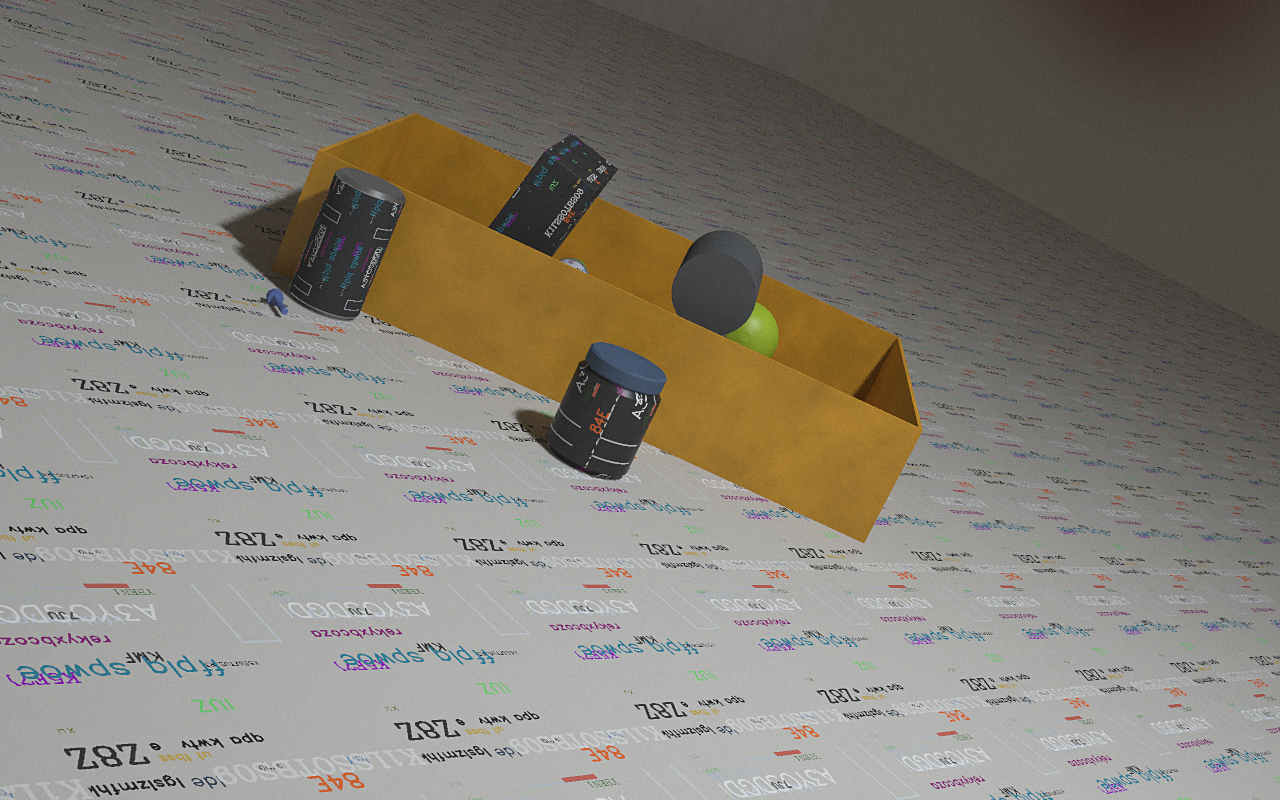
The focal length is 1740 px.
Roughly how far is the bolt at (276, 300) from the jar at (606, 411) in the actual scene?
About 1.0 feet.
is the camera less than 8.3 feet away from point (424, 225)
Yep
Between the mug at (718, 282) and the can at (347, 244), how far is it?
I'd say 1.1 feet.
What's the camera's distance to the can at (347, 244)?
That's 5.0 feet.
